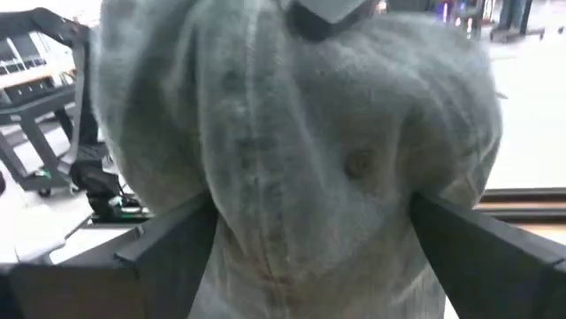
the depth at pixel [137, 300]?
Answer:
In this image, the depth of pixel [137, 300] is roughly 2.5in.
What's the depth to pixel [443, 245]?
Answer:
The camera sees pixel [443, 245] at a depth of 3.4in.
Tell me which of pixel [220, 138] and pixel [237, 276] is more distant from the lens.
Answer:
Between pixel [220, 138] and pixel [237, 276], the one lying at greater depth is pixel [237, 276].
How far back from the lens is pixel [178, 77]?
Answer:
The camera is separated from pixel [178, 77] by 3.5in.
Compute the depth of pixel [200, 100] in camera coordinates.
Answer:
As far as I can tell, pixel [200, 100] is 3.4in from the camera.
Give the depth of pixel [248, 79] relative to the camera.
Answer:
The camera sees pixel [248, 79] at a depth of 3.1in.
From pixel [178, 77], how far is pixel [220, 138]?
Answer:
The direct distance between pixel [178, 77] and pixel [220, 138] works out to 1.0in.
